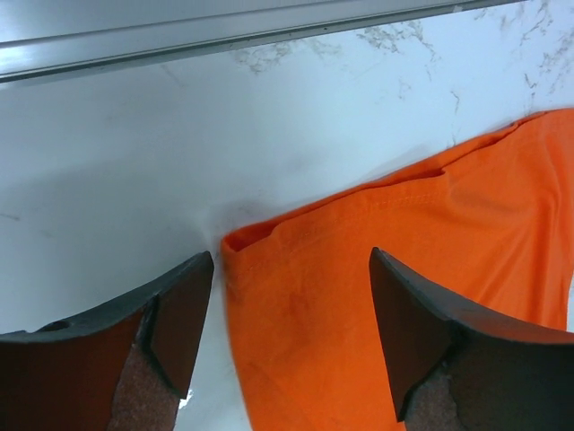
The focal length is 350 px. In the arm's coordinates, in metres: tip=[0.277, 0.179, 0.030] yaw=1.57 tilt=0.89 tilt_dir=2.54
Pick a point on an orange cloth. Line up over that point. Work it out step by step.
Orange cloth: pixel (477, 215)
Where the gripper would land: (263, 250)
Offset right in the image ≈ 0.190 m
Offset up in the image ≈ -0.004 m
Image right, in the arm's axes = (cos(yaw), sin(yaw)) = (cos(1.57), sin(1.57)) = (0.001, 1.000)
Image up, in the arm's axes = (-sin(yaw), cos(yaw)) = (-1.000, 0.001)
Move = offset right · image right + offset up · image up = 0.190 · (0.001, 1.000) + (-0.004) · (-1.000, 0.001) = (0.004, 0.190) m
Goal = tip + move = (0.277, 0.179) + (0.004, 0.190) = (0.281, 0.369) m
Distance to move = √(0.004² + 0.190²) = 0.190 m
Lined up to begin with (within 0.02 m)? 0.190 ≥ 0.02, so no
